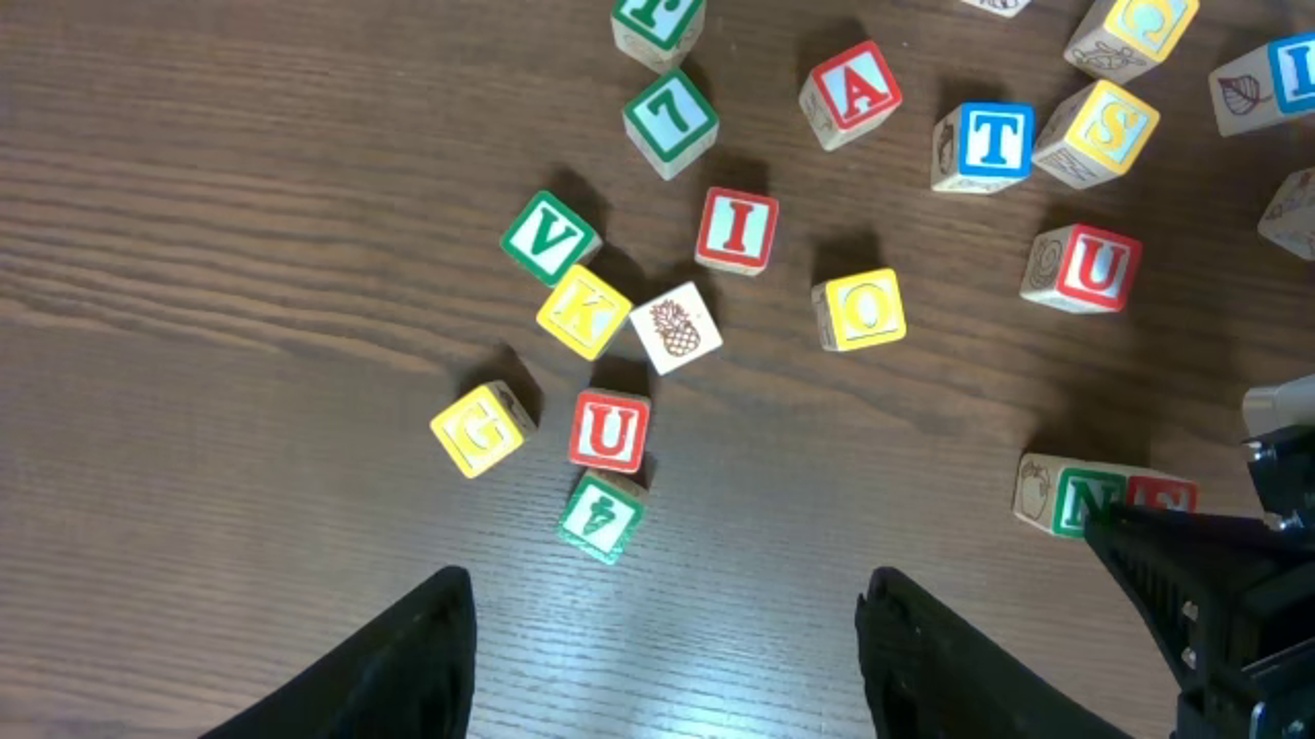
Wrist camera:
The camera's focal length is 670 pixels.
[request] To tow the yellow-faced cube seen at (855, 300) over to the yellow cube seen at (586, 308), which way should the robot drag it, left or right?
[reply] left
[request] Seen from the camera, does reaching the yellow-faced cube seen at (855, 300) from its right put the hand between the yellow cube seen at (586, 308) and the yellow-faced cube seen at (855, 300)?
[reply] no
